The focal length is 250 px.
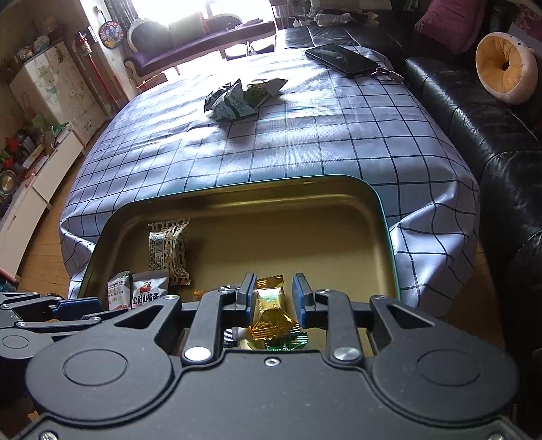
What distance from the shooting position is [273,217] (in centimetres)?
25.1

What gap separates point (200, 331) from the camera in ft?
0.22

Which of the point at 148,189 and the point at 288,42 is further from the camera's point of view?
the point at 288,42

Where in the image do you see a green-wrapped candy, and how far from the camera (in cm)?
[288,340], 16.6 cm

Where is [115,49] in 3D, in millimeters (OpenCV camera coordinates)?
(-1760, -1899, 1894)

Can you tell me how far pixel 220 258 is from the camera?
0.24 metres

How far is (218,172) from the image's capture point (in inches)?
11.83

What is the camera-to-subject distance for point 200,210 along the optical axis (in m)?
0.27

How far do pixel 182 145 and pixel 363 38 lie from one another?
4.681 ft

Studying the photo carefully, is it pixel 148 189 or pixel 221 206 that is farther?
pixel 148 189

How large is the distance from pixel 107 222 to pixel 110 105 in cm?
287.2

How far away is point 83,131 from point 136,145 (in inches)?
100.24

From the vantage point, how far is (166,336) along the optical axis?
0.223 feet

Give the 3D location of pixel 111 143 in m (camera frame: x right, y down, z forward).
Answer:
(-0.346, -0.165, 0.440)

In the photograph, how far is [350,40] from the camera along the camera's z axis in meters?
1.17

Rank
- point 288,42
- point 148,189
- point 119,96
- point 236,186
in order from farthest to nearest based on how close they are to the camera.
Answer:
point 119,96 → point 288,42 → point 148,189 → point 236,186

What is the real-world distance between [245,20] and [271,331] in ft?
10.45

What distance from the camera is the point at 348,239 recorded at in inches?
8.55
